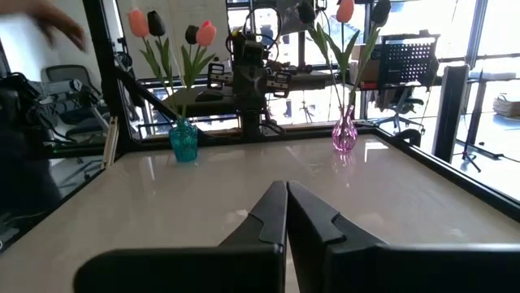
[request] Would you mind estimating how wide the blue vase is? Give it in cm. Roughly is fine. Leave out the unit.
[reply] 6
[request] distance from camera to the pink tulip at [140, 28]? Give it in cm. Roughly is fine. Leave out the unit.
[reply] 50
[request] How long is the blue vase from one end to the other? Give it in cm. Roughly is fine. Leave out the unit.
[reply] 10
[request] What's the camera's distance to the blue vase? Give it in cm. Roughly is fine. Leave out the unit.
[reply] 64
